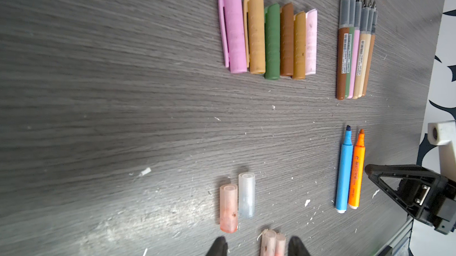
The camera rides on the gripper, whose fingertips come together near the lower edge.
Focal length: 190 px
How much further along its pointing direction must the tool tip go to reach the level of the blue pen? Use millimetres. ~166 millimetres.
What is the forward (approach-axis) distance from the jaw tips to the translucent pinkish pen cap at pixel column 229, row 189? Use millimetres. ~64 millimetres.
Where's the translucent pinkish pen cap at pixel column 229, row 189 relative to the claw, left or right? Left.
